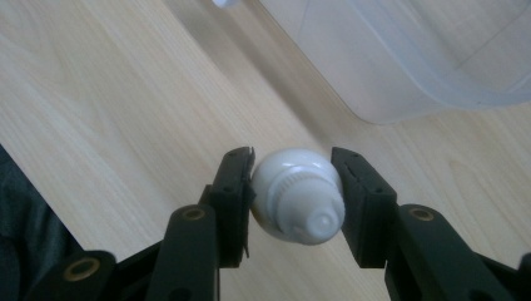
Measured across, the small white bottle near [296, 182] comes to 2.6 cm.
